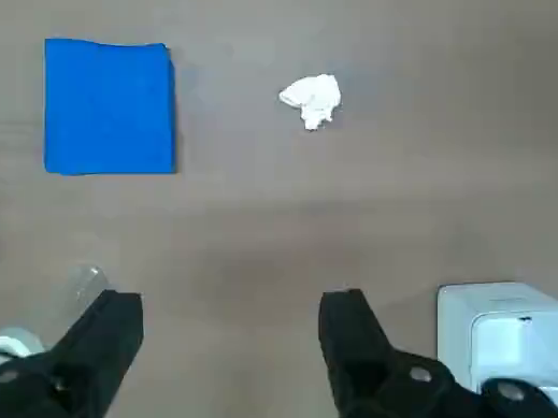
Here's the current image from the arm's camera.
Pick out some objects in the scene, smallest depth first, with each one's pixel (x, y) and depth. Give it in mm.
- blue folded cloth: [110, 109]; 587 mm
- crumpled white tissue: [316, 97]; 613 mm

